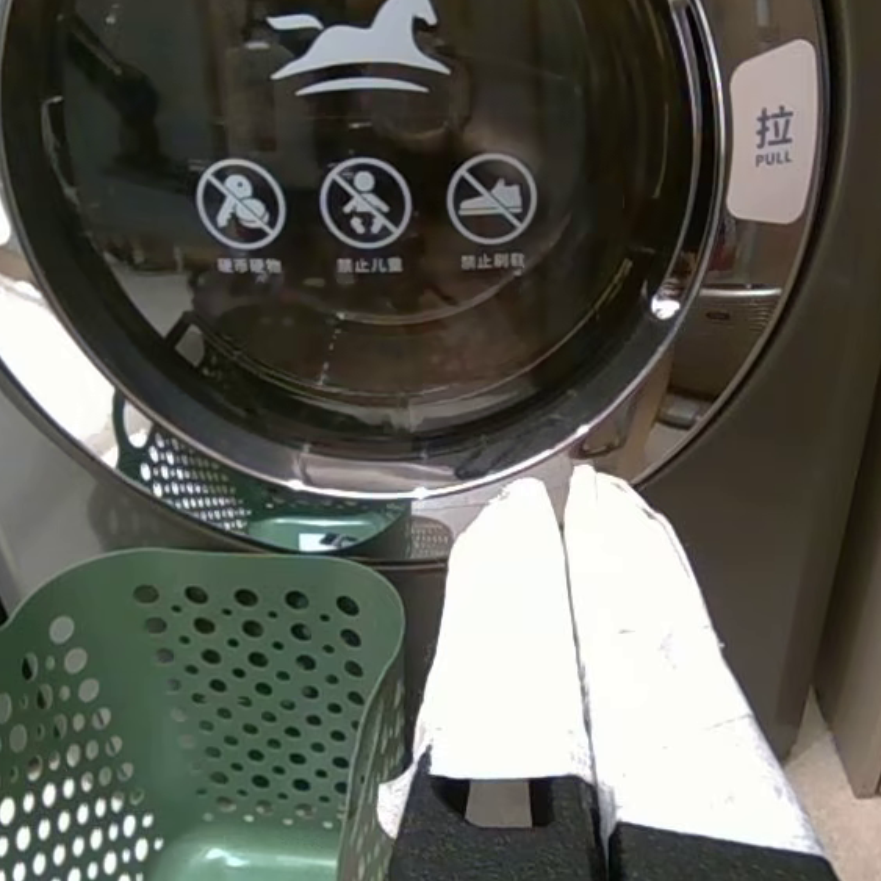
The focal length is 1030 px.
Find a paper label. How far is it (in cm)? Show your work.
Position in the image: (775, 86)
Edges: (773, 222), (776, 49)
Apparent size = sqrt((776 - 773)^2 + (222 - 49)^2) = 173 px
Actual size: about 9.2 cm
Depth = focal length * actual size / apparent size = 1030 * 9.2 / 173 = 54.8 cm
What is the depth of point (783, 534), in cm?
75.9
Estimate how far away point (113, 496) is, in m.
0.733
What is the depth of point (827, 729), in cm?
97.7
